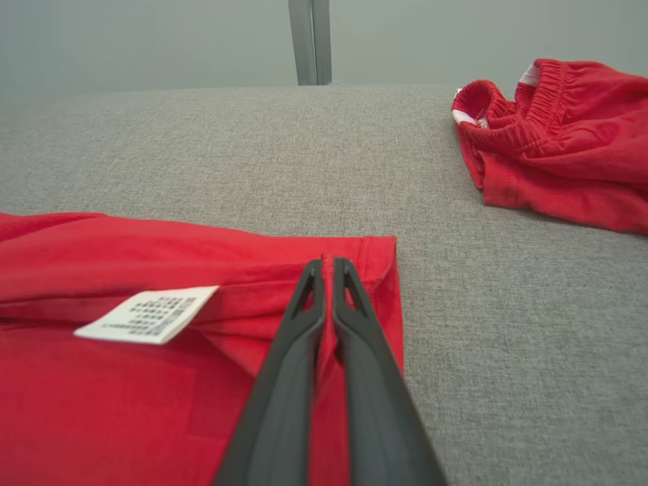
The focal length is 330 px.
Input: Point 509,254 nearer to the lens than point 473,41?
Output: yes
Input: Point 381,270 nearer to the lens than point 418,36?
Output: yes
Input: Point 630,335 nearer to the lens than point 395,168?
Output: yes
Input: What's the length of the vector from point 630,335 to point 473,41 in cm?
Output: about 58.3 centimeters
Input: the camera and point 606,274 less than 29 centimeters apart?
Output: yes
Input: So how far is point 381,270 from point 395,168 in cm?
Output: about 9.9 centimeters
